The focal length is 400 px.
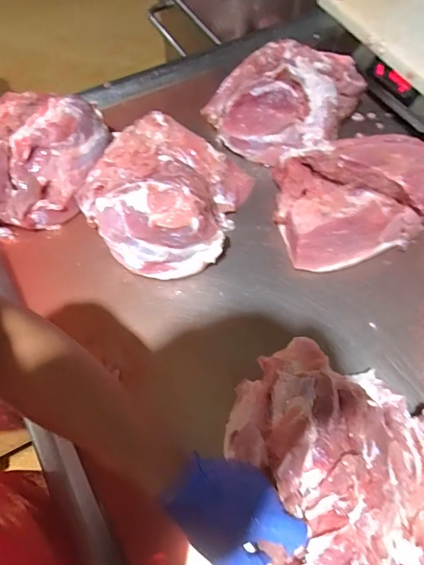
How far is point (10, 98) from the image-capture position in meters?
0.651

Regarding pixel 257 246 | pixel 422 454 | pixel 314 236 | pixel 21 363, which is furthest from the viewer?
pixel 257 246

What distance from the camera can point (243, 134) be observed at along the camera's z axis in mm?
681

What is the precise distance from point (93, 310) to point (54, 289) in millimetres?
71

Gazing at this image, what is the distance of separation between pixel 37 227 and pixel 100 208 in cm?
15.3

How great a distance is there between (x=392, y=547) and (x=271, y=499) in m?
0.127

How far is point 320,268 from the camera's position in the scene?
607mm

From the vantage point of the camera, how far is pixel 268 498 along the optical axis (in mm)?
370

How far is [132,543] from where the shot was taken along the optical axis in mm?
472

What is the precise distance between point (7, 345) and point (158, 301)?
0.287 m

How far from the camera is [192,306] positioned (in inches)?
23.19

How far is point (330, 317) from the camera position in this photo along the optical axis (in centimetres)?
58.2

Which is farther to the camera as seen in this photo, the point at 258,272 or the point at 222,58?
the point at 222,58

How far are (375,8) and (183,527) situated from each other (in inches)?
32.75

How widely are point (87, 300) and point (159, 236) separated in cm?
16.0

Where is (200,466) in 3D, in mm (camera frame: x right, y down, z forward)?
(-11, 182, 391)

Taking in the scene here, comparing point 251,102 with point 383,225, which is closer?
point 383,225

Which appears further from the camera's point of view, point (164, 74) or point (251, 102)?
point (164, 74)

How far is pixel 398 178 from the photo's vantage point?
0.519 m

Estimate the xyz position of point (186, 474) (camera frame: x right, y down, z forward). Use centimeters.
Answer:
(-2.4, 18.8, 38.7)

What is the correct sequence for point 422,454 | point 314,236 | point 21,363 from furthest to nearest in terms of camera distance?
point 314,236 → point 422,454 → point 21,363

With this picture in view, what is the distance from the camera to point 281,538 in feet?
1.182

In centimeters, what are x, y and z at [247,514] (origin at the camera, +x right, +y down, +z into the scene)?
(3.2, 21.2, 36.2)
